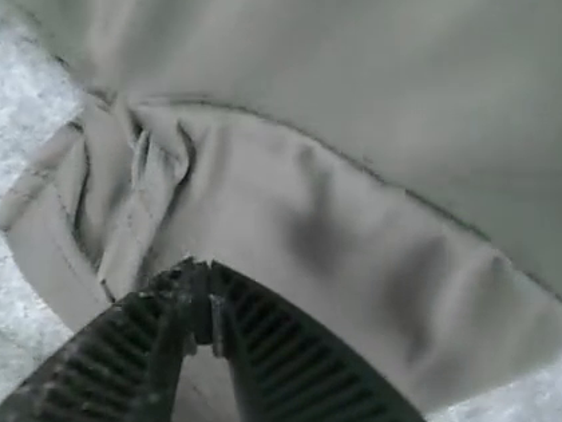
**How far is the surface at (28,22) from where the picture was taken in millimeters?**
Estimated at 137 mm.

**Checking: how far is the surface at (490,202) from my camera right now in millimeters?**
It's 167 mm away.

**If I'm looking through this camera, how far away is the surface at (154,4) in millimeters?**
I'd estimate 138 mm.

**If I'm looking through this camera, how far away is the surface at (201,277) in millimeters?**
Depth: 127 mm.

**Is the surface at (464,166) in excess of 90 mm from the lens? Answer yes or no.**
Yes.

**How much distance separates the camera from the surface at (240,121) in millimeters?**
I'd estimate 151 mm.

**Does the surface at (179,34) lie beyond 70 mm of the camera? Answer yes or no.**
Yes.

